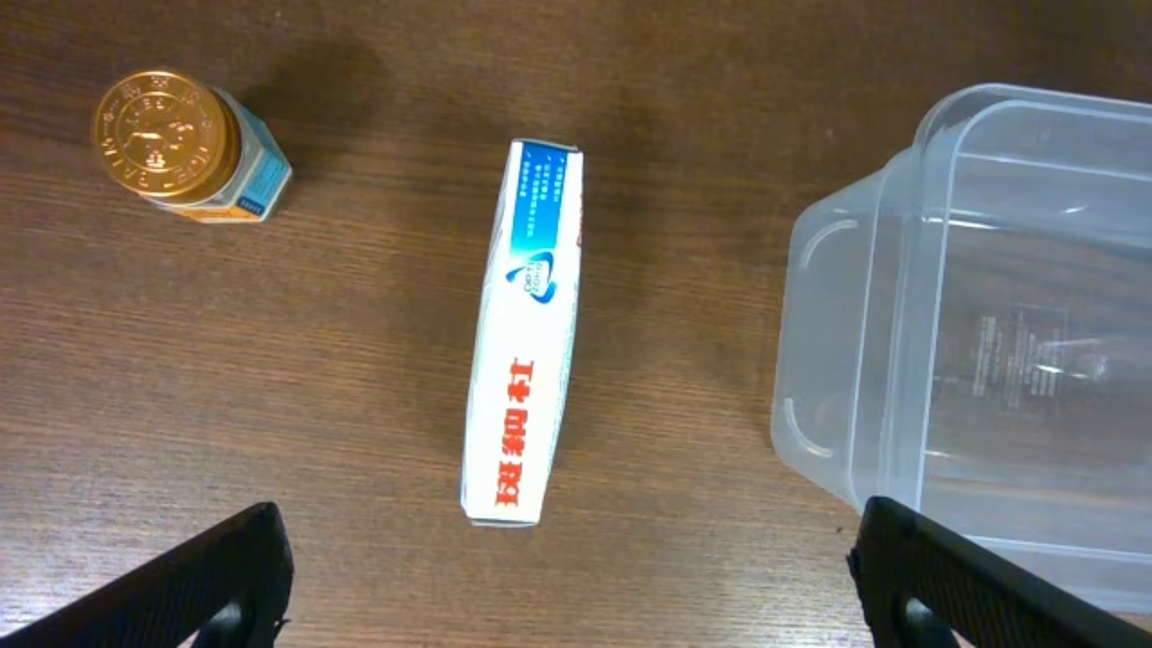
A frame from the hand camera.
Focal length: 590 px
End to end, the box at column 524, row 333 spans about 0.12 m.
Side to side, the width of the box at column 524, row 333 is about 0.03 m.
The gold-capped jar at column 171, row 139 lies at roughly 0.17 m from the camera.
The distance separating the gold-capped jar at column 171, row 139 and the box at column 524, row 333 is roughly 0.12 m.
